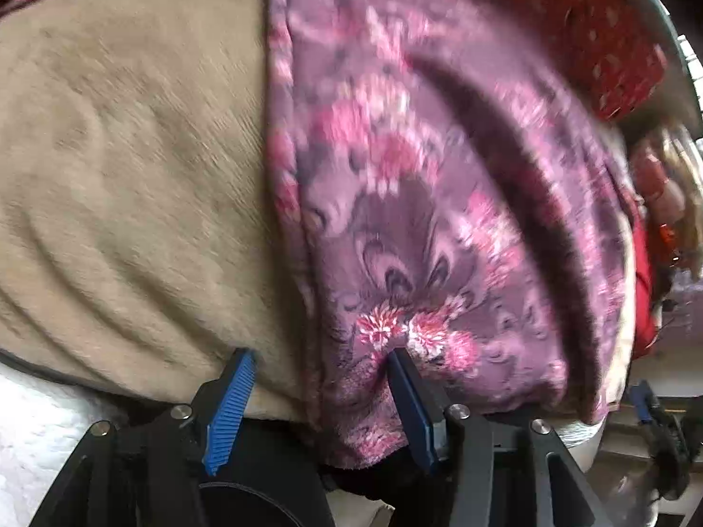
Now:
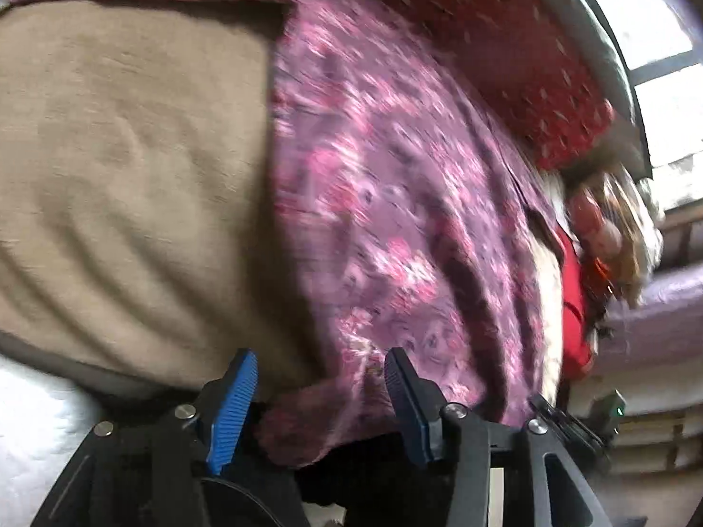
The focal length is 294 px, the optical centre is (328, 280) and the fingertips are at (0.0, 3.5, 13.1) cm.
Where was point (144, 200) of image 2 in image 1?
[102, 181]
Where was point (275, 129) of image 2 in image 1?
[271, 71]
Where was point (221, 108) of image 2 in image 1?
[197, 57]
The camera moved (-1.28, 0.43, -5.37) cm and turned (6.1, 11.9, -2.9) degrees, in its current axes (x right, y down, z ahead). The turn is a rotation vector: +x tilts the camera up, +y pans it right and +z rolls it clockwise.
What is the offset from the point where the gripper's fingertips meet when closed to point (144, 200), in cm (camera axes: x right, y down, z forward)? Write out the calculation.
Match in image 1: (102, 181)
Lens distortion: too large to triangulate
Depth ≈ 12.5 cm
Right of the camera ≈ -9.4 cm
Down from the camera ≈ -4.1 cm
From the fingertips = (right, down, depth) − fingertips = (-9.4, -4.1, 12.5) − (0.0, 3.5, 13.1) = (-9.4, -7.6, -0.6) cm
Between the fingers? no
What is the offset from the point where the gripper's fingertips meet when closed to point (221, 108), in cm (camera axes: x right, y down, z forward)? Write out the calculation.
Match in image 1: (197, 57)
Lens distortion: too large to triangulate
Depth ≈ 14.7 cm
Right of the camera ≈ -6.5 cm
Down from the camera ≈ -10.4 cm
From the fingertips = (right, down, depth) − fingertips = (-6.5, -10.4, 14.7) − (0.0, 3.5, 13.1) = (-6.5, -13.9, 1.6) cm
Between the fingers? no
